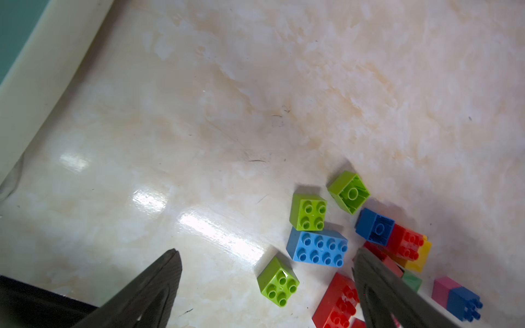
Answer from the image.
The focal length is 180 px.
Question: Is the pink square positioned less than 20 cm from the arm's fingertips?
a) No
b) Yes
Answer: a) No

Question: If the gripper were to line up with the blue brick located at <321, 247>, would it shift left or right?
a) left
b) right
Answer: b) right

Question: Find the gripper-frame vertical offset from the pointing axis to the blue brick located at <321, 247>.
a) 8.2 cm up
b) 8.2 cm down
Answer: b) 8.2 cm down

